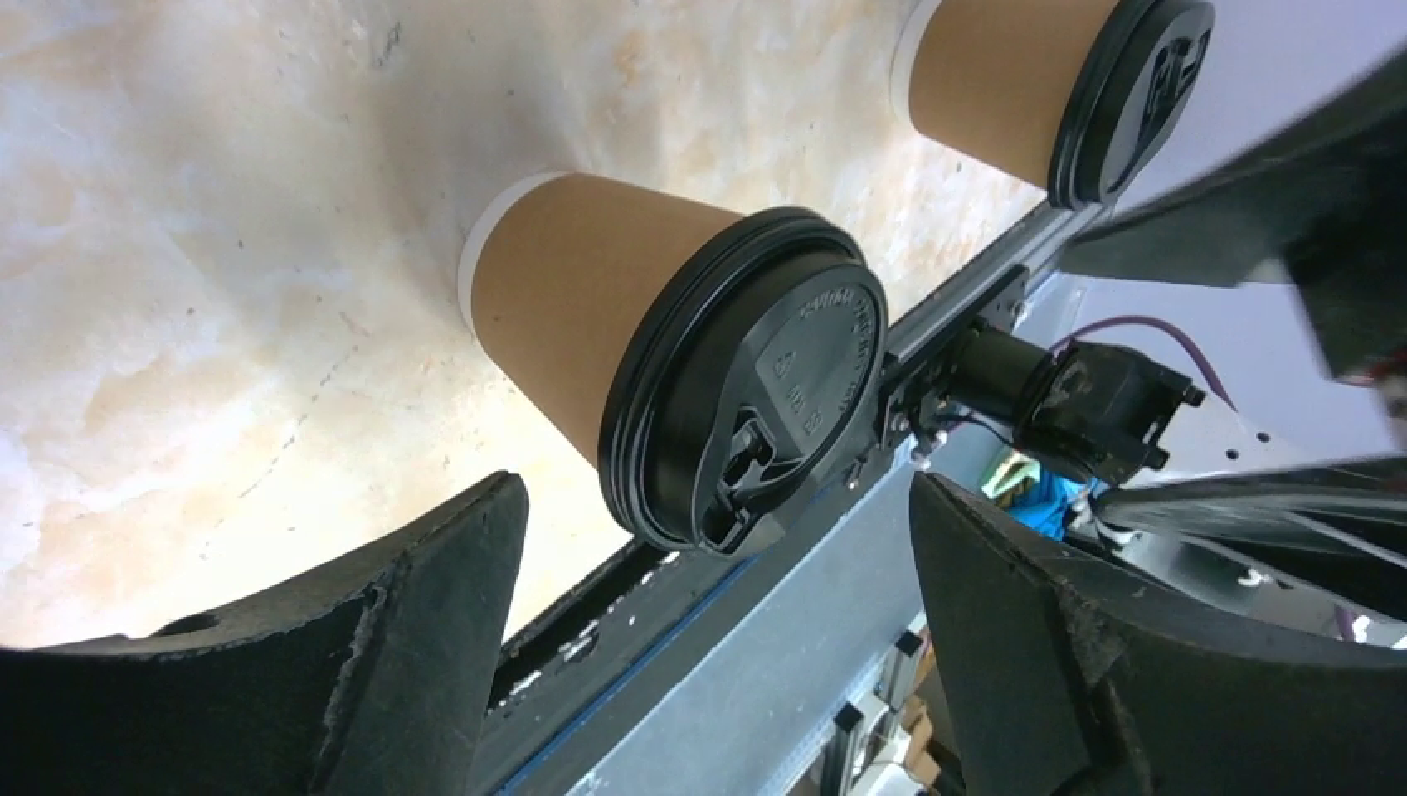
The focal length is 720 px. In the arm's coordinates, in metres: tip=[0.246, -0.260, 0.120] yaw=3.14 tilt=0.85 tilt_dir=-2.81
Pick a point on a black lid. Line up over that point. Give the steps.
Black lid: at (749, 365)
Where the gripper would land: (691, 475)
Error right in the image ≈ 0.016 m
Error up in the image ≈ 0.020 m
Image right, in the arm's axes = (cos(yaw), sin(yaw)) = (cos(3.14), sin(3.14)) = (-1.000, 0.002)
Image up, in the arm's axes = (-sin(yaw), cos(yaw)) = (-0.002, -1.000)
Move = error right × image right + error up × image up = 0.016 × (-1.000, 0.002) + 0.020 × (-0.002, -1.000) = (-0.016, -0.020) m
Target = tip + move = (0.246, -0.260) + (-0.016, -0.020) = (0.230, -0.280) m
Length of the move = √((-0.016)² + (-0.020)²) = 0.026 m
Lined up before moving (within 0.02 m)? 0.026 ≥ 0.02, so no
